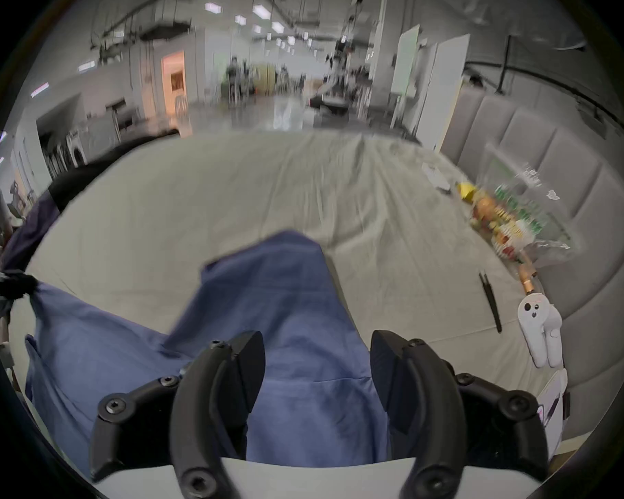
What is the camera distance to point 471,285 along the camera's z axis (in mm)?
235

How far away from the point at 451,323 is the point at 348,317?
0.466ft

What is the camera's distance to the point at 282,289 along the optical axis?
221 mm

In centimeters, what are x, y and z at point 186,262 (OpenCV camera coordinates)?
(-17.5, 1.8, 23.5)

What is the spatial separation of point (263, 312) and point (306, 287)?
0.186ft

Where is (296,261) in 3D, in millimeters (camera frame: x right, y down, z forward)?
(-19, 15, 241)

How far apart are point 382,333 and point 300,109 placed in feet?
14.400

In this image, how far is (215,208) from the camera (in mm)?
312

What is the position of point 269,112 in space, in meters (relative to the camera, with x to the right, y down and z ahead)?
(-0.844, -2.659, 3.133)

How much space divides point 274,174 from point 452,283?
1.286 ft

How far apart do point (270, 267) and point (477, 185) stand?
0.448 meters

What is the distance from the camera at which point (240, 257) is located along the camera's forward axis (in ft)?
0.776

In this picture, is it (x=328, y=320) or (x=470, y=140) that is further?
(x=470, y=140)

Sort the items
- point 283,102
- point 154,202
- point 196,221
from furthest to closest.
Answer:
point 283,102
point 154,202
point 196,221

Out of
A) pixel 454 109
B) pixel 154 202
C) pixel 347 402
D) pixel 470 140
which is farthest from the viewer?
pixel 454 109

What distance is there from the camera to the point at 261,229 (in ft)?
0.932

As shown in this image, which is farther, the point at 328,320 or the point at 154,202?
the point at 154,202

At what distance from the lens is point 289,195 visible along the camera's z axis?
13.67 inches

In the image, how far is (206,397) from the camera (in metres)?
0.048

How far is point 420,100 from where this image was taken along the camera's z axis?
219.3 cm

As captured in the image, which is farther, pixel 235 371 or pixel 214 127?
pixel 214 127

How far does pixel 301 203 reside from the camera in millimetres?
334

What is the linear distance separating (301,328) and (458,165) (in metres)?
0.776
